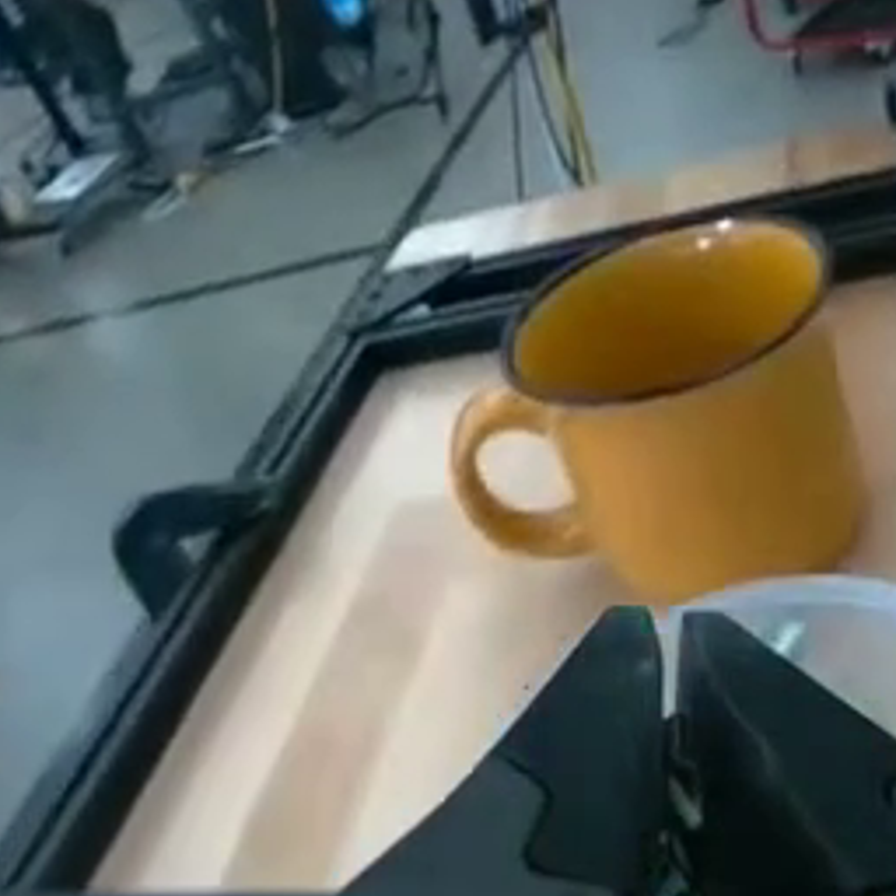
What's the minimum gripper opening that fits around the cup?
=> Approx. 131 millimetres.
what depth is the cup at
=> Approx. 355 millimetres.
